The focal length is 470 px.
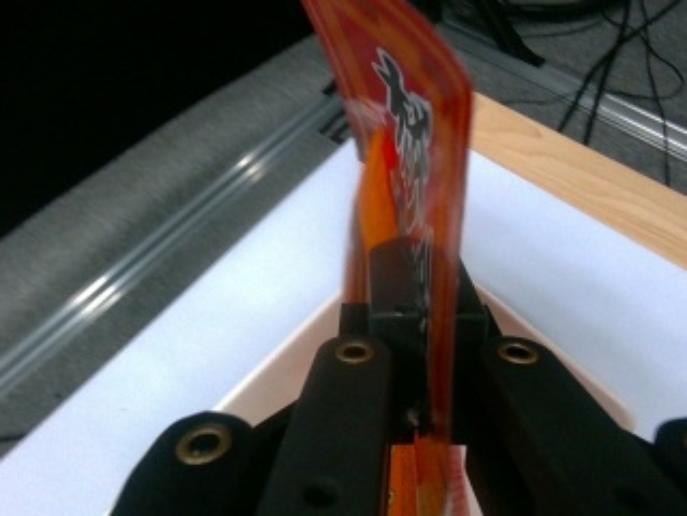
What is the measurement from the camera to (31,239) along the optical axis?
1261 mm

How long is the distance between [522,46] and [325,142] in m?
0.568

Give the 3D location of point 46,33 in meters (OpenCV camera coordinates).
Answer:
(-0.514, -0.389, 0.824)

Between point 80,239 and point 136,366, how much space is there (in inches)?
42.28

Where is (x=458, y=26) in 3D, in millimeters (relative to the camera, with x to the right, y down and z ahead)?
(328, -656, 1306)

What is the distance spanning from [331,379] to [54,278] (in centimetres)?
133.6

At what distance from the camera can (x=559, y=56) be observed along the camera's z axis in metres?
1.191

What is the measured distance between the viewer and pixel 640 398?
0.823 ft

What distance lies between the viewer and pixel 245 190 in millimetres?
1215

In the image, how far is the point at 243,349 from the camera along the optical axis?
0.307 metres

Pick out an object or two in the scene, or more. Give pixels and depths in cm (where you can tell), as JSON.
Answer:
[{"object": "orange packet", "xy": [419, 130]}, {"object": "metal floor rail", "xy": [125, 282], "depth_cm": 115.2}]

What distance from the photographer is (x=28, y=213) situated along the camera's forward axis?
1042mm

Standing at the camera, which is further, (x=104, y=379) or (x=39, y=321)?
(x=39, y=321)

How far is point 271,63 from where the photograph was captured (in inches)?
55.55

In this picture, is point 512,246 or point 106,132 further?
point 106,132

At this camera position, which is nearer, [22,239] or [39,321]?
[39,321]

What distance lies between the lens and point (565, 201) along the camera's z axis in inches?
13.26

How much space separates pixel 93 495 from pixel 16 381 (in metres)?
1.005
